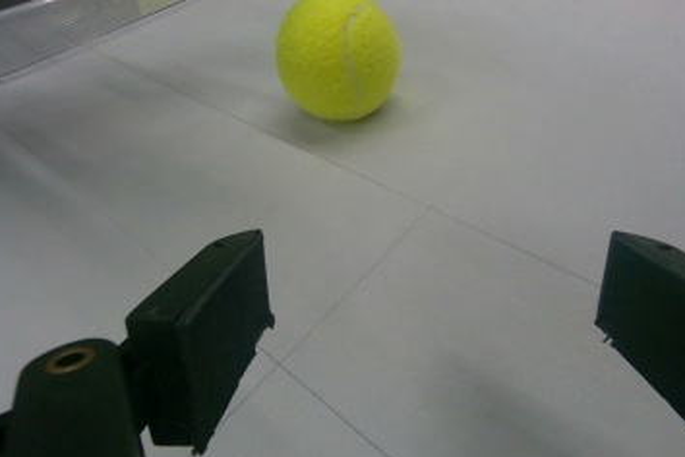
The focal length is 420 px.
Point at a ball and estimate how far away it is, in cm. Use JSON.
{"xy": [337, 59], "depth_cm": 20.2}
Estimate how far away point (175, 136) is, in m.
0.254
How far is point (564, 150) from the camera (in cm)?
21.3
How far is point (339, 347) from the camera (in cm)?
15.1
